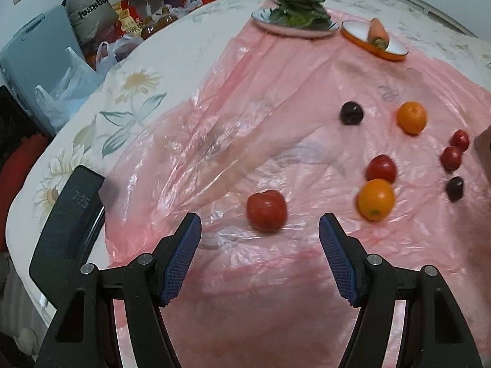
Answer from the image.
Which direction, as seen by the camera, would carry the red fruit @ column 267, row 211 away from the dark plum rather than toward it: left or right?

left

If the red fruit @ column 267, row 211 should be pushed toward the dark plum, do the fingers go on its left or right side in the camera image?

left

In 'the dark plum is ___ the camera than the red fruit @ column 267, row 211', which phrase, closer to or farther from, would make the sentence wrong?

closer to

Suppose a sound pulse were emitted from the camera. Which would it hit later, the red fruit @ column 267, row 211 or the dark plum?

the dark plum

